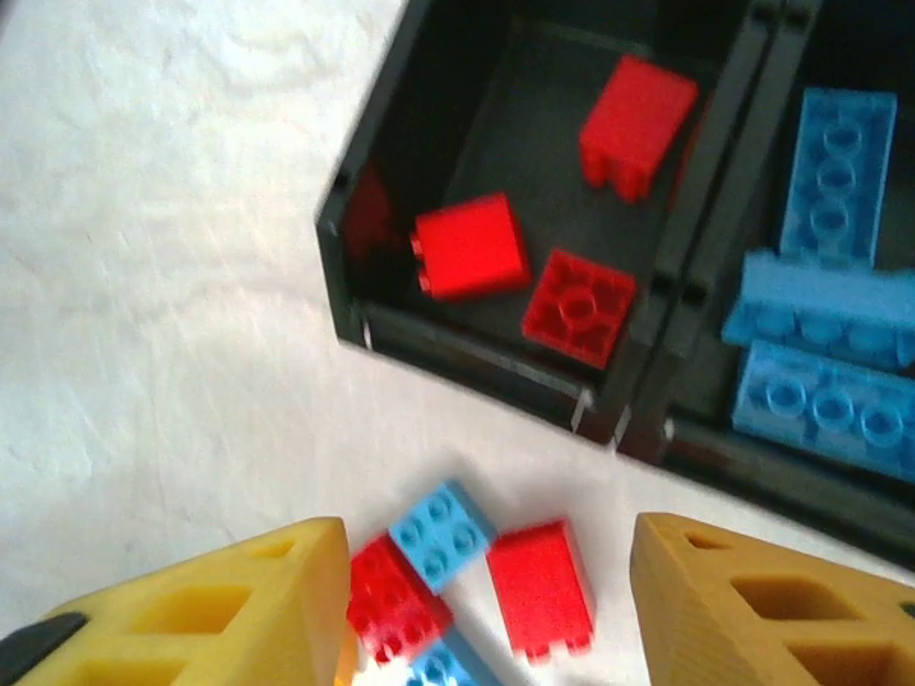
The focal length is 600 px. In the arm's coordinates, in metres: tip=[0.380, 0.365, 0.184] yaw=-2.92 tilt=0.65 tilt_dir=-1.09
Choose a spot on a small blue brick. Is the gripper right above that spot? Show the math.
Small blue brick: at (440, 536)
Where the gripper would land: (563, 469)
Error right in the image ~ -0.049 m
Error up in the image ~ -0.026 m
Image right, in the arm's axes = (cos(yaw), sin(yaw)) = (cos(-2.92), sin(-2.92)) = (-0.976, -0.220)
Image up, in the arm's axes = (-sin(yaw), cos(yaw)) = (0.220, -0.976)
Move = error right * image right + error up * image up = -0.049 * (-0.976, -0.220) + (-0.026) * (0.220, -0.976) = (0.042, 0.036) m
Target = tip + move = (0.380, 0.365) + (0.042, 0.036) = (0.422, 0.401) m
Distance to move = sqrt(0.042**2 + 0.036**2) = 0.055 m
Lined up (within 0.02 m)? 0.055 >= 0.02, so no
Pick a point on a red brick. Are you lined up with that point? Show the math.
Red brick: at (395, 603)
Where the gripper would land: (563, 469)
Error right in the image ~ -0.069 m
Error up in the image ~ -0.053 m
Image right, in the arm's axes = (cos(yaw), sin(yaw)) = (cos(-2.92), sin(-2.92)) = (-0.976, -0.220)
Image up, in the arm's axes = (-sin(yaw), cos(yaw)) = (0.220, -0.976)
Move = error right * image right + error up * image up = -0.069 * (-0.976, -0.220) + (-0.053) * (0.220, -0.976) = (0.056, 0.067) m
Target = tip + move = (0.380, 0.365) + (0.056, 0.067) = (0.436, 0.432) m
Distance to move = sqrt(0.056**2 + 0.067**2) = 0.087 m
Lined up (within 0.02 m)? 0.087 >= 0.02, so no
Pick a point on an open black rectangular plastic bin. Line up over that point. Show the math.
Open black rectangular plastic bin: at (471, 368)
Where the gripper would land: (563, 469)
Error right in the image ~ -0.031 m
Error up in the image ~ 0.041 m
Image right, in the arm's axes = (cos(yaw), sin(yaw)) = (cos(-2.92), sin(-2.92)) = (-0.976, -0.220)
Image up, in the arm's axes = (-sin(yaw), cos(yaw)) = (0.220, -0.976)
Move = error right * image right + error up * image up = -0.031 * (-0.976, -0.220) + 0.041 * (0.220, -0.976) = (0.039, -0.033) m
Target = tip + move = (0.380, 0.365) + (0.039, -0.033) = (0.419, 0.332) m
Distance to move = sqrt(0.039**2 + (-0.033)**2) = 0.051 m
Lined up to begin with (within 0.02 m)? 0.051 >= 0.02, so no
